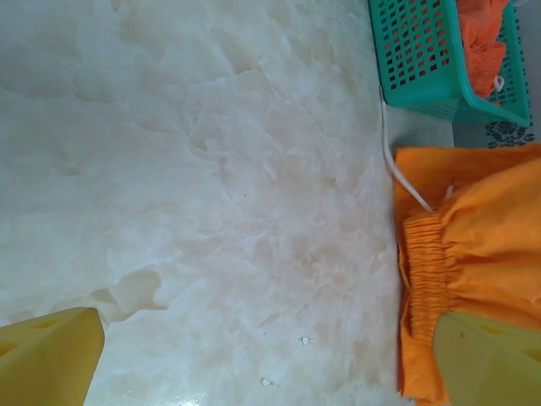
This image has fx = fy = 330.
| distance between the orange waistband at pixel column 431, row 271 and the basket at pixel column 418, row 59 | 9 inches |
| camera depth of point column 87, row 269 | 7 inches |
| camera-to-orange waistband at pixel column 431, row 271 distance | 15 inches |
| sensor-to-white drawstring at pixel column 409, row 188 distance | 16 inches |
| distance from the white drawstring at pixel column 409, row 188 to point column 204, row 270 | 11 inches |
